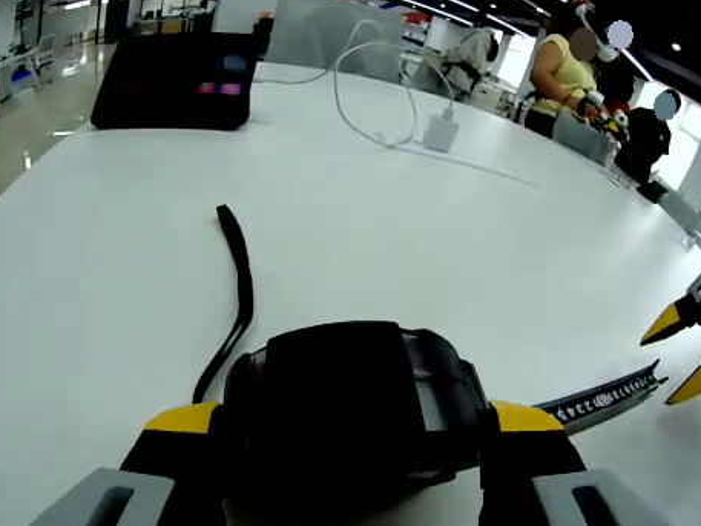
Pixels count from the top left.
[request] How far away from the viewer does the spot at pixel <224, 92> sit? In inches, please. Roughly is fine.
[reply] 14
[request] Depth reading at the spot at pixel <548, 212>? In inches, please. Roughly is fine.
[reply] 17
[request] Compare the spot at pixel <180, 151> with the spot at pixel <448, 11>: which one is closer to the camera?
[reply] spot at pixel <180, 151>
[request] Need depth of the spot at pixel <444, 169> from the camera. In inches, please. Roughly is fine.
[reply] 17
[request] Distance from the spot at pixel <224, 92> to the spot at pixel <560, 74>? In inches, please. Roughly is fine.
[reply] 58
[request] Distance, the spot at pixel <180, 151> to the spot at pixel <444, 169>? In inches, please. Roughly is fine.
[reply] 14
